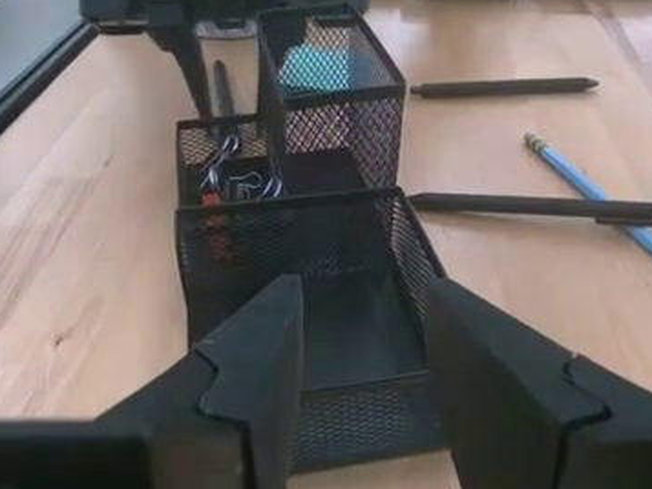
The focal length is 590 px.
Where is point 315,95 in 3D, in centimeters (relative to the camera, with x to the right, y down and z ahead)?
(-0.5, -6.3, 25.1)

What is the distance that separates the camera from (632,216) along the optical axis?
1.054 feet

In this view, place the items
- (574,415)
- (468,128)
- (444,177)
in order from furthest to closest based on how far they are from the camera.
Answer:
(468,128) → (444,177) → (574,415)

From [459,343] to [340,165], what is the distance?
0.20 m

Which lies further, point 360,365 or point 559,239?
point 559,239

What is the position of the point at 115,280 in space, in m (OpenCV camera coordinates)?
(-0.106, 0.018, 0.301)

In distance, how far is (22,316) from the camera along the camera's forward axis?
0.28 meters

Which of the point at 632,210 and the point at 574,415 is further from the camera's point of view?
the point at 632,210

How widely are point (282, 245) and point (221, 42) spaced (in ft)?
1.03

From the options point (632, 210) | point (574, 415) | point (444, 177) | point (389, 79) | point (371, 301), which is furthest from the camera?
point (444, 177)

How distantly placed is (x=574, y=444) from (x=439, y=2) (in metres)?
0.61

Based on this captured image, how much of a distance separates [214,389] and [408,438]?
0.17 metres

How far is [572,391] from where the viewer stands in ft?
0.22

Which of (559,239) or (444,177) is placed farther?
(444,177)

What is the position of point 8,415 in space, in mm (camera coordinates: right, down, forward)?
(-129, 69, 242)

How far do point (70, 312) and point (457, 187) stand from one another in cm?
22.6

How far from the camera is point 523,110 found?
0.43 m

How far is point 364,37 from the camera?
295mm

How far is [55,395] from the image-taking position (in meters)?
0.25

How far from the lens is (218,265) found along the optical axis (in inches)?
11.05

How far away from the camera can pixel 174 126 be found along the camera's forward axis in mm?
417

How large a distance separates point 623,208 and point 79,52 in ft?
1.51

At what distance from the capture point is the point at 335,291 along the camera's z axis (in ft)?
0.96
